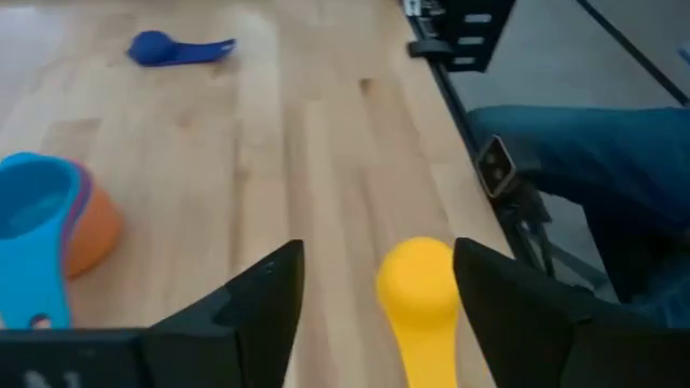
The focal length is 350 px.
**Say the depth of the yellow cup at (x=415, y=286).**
236mm

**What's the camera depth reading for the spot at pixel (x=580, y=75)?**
1717mm

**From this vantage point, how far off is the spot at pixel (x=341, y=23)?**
479mm

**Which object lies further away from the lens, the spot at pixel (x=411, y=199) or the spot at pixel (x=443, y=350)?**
The spot at pixel (x=411, y=199)

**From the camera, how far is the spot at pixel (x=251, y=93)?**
391mm

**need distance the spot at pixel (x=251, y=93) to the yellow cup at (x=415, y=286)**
281mm

